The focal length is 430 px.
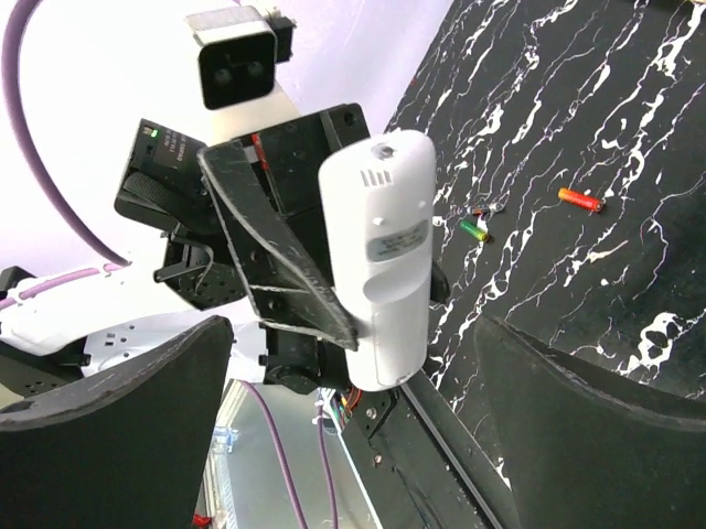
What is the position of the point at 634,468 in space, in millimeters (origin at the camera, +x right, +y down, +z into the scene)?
(42, 30, 64)

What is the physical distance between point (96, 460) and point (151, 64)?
66.5 centimetres

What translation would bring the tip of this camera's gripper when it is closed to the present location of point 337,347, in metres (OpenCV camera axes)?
(-0.026, 0.086, 0.433)

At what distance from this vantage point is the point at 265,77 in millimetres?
233

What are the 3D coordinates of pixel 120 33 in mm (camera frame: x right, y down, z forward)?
(-317, -316, 572)

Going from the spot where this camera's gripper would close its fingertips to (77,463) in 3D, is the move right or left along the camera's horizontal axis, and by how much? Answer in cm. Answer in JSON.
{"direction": "left", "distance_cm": 4.2}

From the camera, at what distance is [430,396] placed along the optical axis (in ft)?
1.626

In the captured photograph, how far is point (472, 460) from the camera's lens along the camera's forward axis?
0.428 m

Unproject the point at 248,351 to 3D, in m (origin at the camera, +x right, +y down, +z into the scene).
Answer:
(-0.127, 0.096, 0.504)

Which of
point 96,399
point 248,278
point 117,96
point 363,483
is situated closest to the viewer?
point 96,399

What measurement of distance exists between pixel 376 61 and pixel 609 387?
0.719 meters

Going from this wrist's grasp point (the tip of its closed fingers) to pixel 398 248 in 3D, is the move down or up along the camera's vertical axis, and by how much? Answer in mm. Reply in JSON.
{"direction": "up", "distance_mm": 27}

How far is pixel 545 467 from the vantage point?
0.094m

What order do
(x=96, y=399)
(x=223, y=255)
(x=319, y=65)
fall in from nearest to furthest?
1. (x=96, y=399)
2. (x=223, y=255)
3. (x=319, y=65)

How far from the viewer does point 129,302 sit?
37.6 cm

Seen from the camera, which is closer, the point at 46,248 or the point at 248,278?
the point at 248,278

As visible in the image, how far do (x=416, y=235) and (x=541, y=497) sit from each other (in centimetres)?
9.8

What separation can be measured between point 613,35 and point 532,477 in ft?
1.567

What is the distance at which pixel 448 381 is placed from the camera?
47.7 cm

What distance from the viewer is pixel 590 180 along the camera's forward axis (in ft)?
1.320

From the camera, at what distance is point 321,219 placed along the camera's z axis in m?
0.250

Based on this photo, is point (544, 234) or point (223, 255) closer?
point (223, 255)

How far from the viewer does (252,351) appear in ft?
1.660

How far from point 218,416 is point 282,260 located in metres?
0.909

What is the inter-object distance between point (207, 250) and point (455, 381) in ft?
0.966

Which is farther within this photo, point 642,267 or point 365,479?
point 365,479

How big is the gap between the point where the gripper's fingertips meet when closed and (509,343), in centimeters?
5.4
